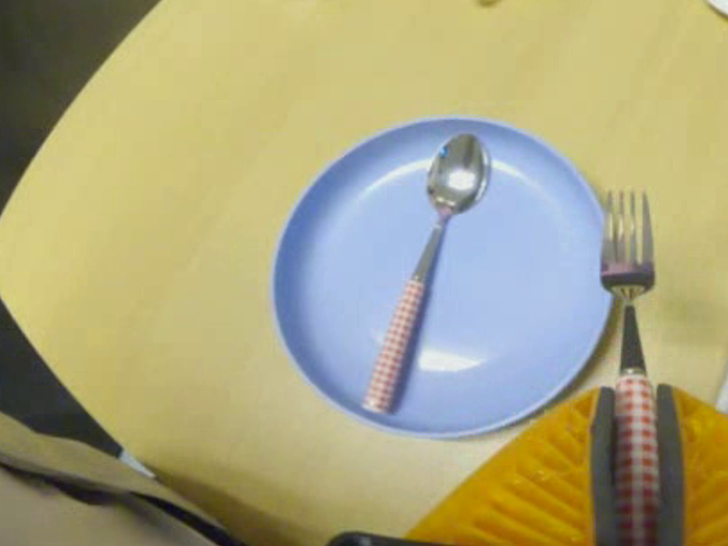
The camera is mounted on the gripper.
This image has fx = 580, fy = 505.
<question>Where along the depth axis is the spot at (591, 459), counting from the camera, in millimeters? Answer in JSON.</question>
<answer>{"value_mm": 108}</answer>
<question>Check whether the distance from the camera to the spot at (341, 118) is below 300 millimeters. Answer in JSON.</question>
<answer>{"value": false}</answer>
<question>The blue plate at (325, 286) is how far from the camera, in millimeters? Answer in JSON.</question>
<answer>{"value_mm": 379}</answer>
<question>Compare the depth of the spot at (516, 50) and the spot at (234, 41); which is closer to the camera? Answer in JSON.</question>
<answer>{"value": "spot at (516, 50)"}</answer>
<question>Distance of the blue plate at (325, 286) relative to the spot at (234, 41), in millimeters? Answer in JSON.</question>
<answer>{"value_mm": 315}</answer>
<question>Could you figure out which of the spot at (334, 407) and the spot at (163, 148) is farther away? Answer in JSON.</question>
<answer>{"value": "spot at (163, 148)"}</answer>
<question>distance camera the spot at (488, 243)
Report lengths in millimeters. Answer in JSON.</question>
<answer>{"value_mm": 343}</answer>
